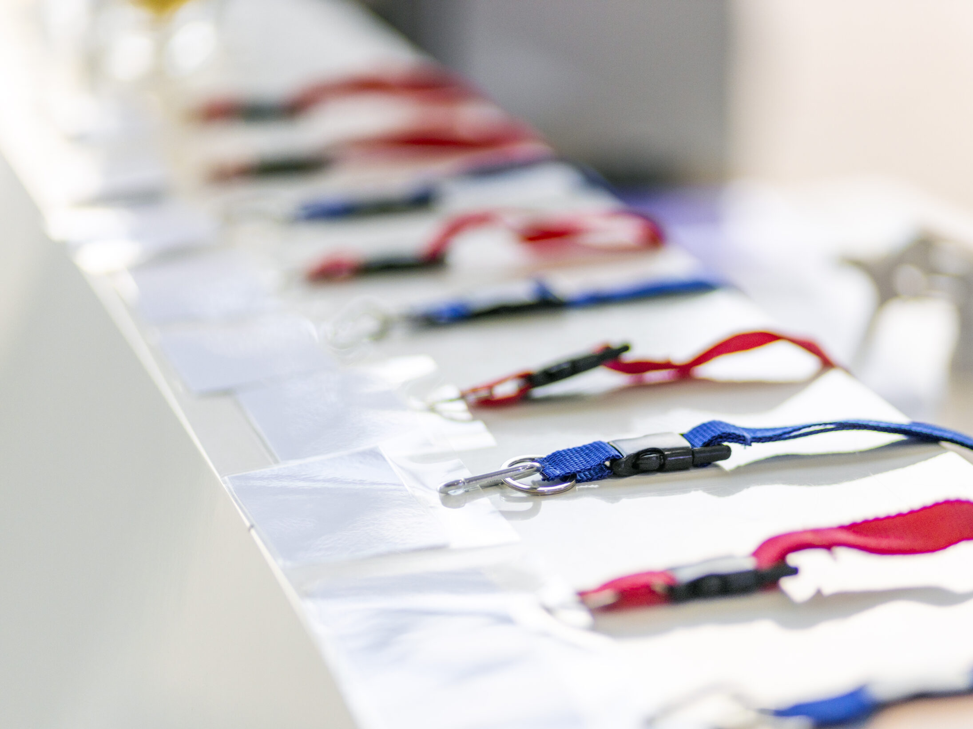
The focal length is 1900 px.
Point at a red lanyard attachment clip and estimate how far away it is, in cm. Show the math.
Position in the image: (540, 377)
Endpoints: (466, 401), (630, 346)
Span in pixels = √((630 - 466)² + (401 - 346)²) = 173 px
True span ≈ 7.0 cm
Distance = focal length · true span / span in pixels = 1900 · 7.0 / 173 = 76.9 cm
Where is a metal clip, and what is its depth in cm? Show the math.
Position in the image: (510, 479)
Endpoints: (438, 488), (574, 477)
Span in pixels = √((574 - 438)² + (488 - 477)²) = 136 px
True span ≈ 4.9 cm
Distance = focal length · true span / span in pixels = 1900 · 4.9 / 136 = 68.5 cm
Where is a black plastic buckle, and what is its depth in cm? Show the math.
Position in the image: (723, 578)
Endpoints: (668, 587), (796, 570)
Span in pixels = √((796 - 668)² + (587 - 570)²) = 129 px
True span ≈ 4.2 cm
Distance = focal length · true span / span in pixels = 1900 · 4.2 / 129 = 61.9 cm
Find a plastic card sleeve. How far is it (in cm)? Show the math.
Position in the image: (346, 413)
Endpoints: (241, 404), (484, 425)
Span in pixels = √((484 - 241)² + (425 - 404)²) = 244 px
True span ≈ 9.8 cm
Distance = focal length · true span / span in pixels = 1900 · 9.8 / 244 = 76.3 cm
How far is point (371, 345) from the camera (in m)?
0.84
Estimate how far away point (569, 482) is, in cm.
68.6
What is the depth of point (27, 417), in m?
0.80
